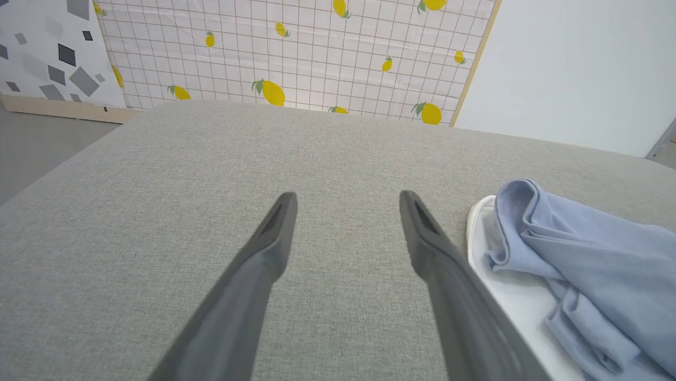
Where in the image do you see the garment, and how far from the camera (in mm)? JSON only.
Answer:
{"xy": [585, 266], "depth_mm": 187}

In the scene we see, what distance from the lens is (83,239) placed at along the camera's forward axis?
209 mm

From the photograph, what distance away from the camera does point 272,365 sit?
0.530 ft

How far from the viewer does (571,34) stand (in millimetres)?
921

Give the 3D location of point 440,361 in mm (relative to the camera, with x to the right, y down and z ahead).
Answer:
(67, 112, 172)

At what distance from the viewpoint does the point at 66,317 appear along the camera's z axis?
16.5 cm

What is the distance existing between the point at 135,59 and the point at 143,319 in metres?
1.067

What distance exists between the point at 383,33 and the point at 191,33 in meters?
0.627

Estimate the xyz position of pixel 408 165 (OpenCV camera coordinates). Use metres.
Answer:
(0.089, -0.032, 0.328)

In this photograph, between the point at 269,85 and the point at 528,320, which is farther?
the point at 269,85

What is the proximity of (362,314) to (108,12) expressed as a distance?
3.847ft

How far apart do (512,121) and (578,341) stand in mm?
1228

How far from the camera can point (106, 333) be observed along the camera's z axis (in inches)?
6.38

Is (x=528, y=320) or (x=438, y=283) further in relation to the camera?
(x=528, y=320)

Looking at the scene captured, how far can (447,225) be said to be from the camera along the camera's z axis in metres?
0.253

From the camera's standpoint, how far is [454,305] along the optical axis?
0.065 metres

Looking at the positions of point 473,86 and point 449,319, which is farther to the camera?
point 473,86

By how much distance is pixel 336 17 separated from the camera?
78.9 cm
